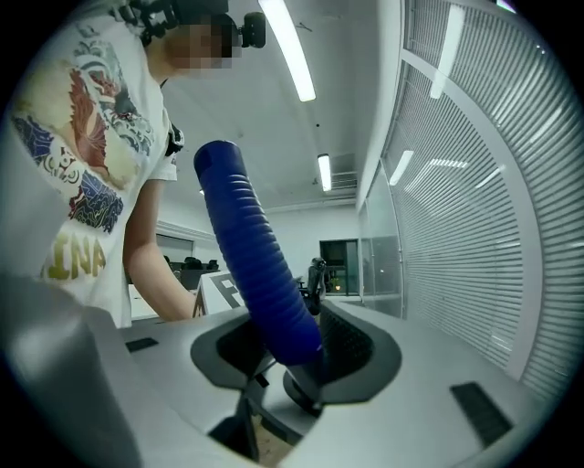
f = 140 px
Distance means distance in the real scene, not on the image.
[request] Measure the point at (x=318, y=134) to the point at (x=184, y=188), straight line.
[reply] 4.97 m
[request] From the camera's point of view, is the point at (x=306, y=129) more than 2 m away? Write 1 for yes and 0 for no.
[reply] 1
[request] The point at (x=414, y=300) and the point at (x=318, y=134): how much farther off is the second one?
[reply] 1.83 m
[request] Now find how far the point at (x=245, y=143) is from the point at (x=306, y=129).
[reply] 1.49 m
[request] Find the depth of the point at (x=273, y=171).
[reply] 4.05 m
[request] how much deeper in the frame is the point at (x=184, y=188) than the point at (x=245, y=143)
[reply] 1.31 m
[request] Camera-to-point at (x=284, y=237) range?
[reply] 5.15 m
